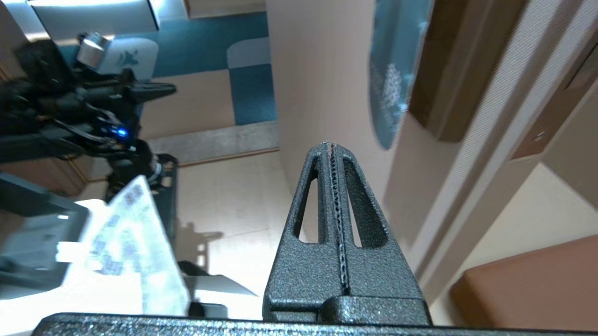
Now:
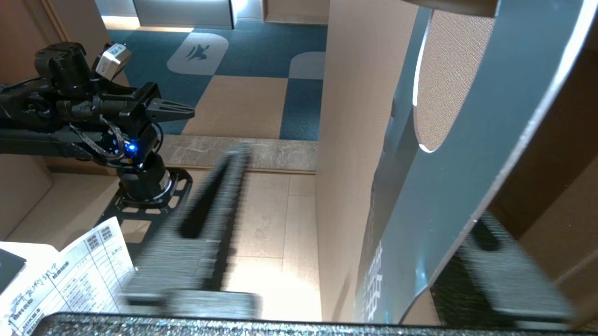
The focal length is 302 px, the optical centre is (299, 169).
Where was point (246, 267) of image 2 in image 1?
[236, 246]
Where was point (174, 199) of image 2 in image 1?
[166, 179]
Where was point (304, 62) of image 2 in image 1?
[240, 51]
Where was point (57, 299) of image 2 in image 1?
[117, 246]
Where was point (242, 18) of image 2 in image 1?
[165, 18]
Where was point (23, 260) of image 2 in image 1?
[86, 209]
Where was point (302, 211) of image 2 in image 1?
[275, 184]
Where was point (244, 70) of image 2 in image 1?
[182, 69]
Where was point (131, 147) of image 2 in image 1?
[122, 132]
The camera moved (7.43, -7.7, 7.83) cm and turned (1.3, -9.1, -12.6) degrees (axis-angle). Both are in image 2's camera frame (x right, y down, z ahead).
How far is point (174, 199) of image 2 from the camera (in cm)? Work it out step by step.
Same point in image 1: (166, 179)
Lens distortion: small
With the camera's turn undone = (166, 179) rotated by (-1.3, 9.1, 12.6) degrees = (220, 162)
Shift in x = 220 - 174 = 46 px
Pixels from centre = 220 - 299 = -79 px
Depth = (focal length · move right - pixels from centre · move ahead) / shift = (302 · 7.43 - (-79) · 7.83) / 46 = (2243.86 - (-618.57)) / 46 = 2862.43 / 46 = 62.2 cm
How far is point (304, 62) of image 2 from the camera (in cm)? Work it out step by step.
Same point in image 1: (240, 51)
Lens distortion: small
With the camera's turn undone = (240, 51) rotated by (-1.3, 9.1, 12.6) degrees = (314, 55)
Shift in x = 314 - 304 = 10 px
Pixels from centre = 314 - 299 = 15 px
Depth = (focal length · move right - pixels from centre · move ahead) / shift = (302 · 7.43 - 15 · 7.83) / 10 = (2243.86 - 117.45) / 10 = 2126.41 / 10 = 212.6 cm
